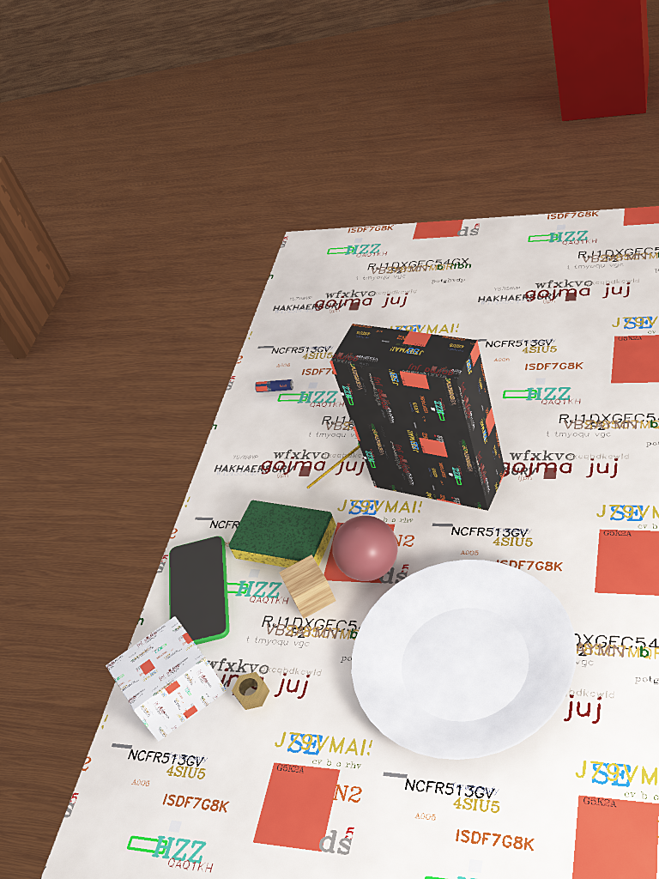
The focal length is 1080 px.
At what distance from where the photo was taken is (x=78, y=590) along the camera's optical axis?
220.1 centimetres

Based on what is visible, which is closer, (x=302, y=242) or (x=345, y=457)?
(x=345, y=457)

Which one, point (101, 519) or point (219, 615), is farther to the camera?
point (101, 519)

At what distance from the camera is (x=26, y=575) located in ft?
7.43

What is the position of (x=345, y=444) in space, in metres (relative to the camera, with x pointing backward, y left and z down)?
(-1.352, -0.020, 0.006)

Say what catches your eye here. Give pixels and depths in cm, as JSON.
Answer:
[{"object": "block", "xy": [307, 586], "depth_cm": 116.9}, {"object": "box", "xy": [166, 678], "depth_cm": 110.3}]

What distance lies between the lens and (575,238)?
150.0 cm

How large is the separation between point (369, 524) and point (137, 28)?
2.85 m

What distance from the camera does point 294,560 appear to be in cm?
122.6

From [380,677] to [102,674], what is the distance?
1075mm

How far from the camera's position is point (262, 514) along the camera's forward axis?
127.5cm

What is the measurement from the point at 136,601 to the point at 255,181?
4.558ft

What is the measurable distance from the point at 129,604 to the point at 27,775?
1.217 feet

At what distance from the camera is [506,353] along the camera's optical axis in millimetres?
1386

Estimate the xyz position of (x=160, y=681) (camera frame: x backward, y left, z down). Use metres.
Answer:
(-1.102, 0.173, 0.247)

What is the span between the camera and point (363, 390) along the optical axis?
1154mm

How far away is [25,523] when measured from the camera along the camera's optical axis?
2369mm

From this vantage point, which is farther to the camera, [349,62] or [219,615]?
[349,62]
